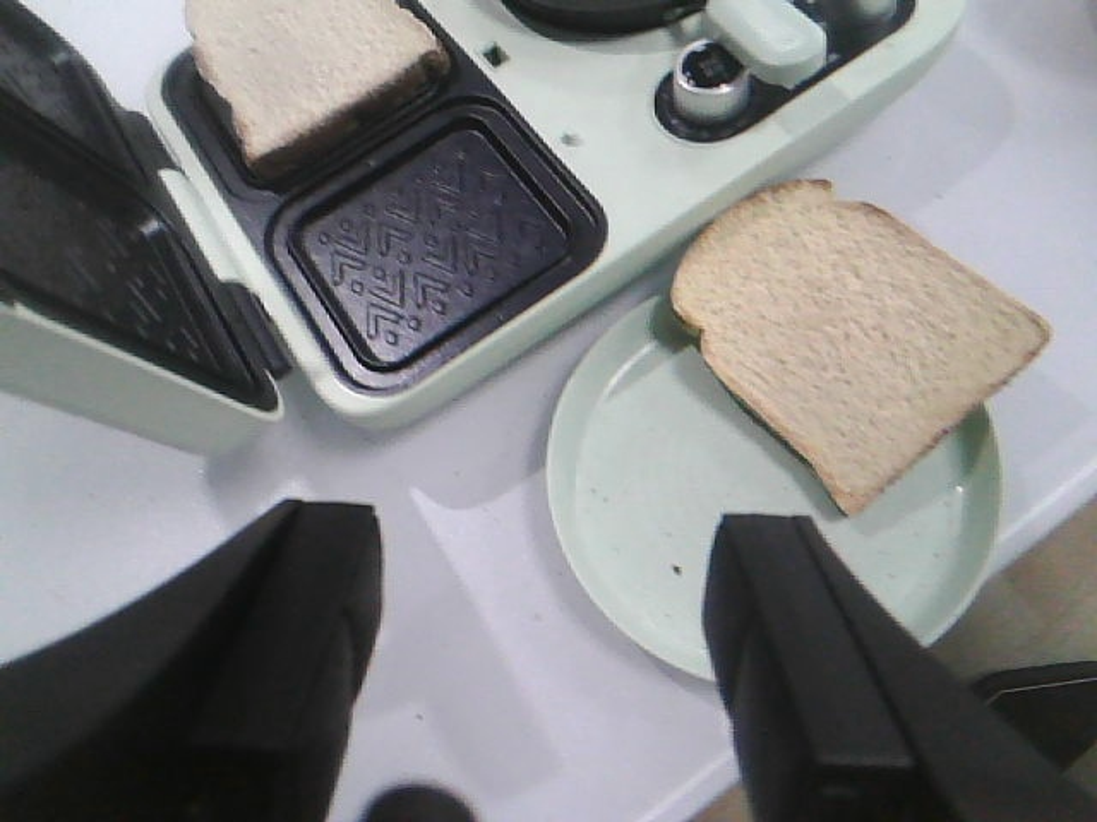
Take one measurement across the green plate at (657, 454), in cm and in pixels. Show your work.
True size ~ 18.0 cm
Opposite edges: (548, 442), (976, 588)
Size in pixels = sqrt((976 - 548)**2 + (588 - 442)**2) = 452 px
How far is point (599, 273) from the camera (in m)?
0.367
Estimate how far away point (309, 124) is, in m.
0.401
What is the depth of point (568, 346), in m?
0.417
